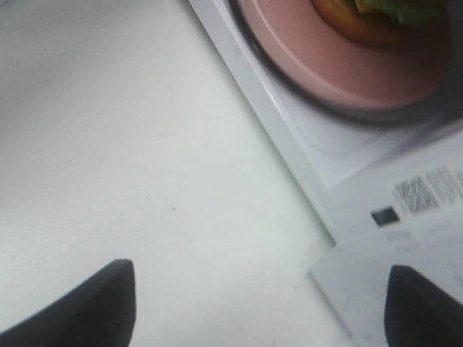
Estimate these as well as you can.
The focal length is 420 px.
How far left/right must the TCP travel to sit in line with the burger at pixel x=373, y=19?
My estimate is 8.7 centimeters to the right.
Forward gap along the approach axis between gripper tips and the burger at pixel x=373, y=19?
The burger at pixel x=373, y=19: 25.1 centimeters.
